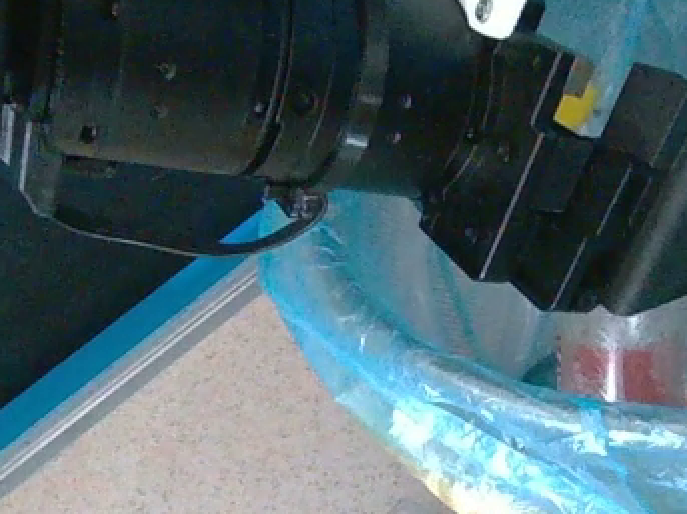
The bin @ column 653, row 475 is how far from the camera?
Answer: 20.3 cm
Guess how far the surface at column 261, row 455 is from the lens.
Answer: 56.3 cm
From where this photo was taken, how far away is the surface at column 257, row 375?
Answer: 61.6 cm
